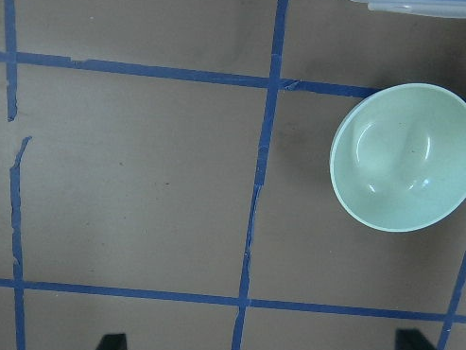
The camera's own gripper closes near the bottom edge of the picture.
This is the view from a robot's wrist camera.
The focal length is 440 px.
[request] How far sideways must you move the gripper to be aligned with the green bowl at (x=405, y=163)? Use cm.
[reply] 16.7 right
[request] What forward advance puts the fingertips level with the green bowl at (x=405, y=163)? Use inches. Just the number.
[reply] 11.3
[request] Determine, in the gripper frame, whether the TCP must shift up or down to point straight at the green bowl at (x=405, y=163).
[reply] up
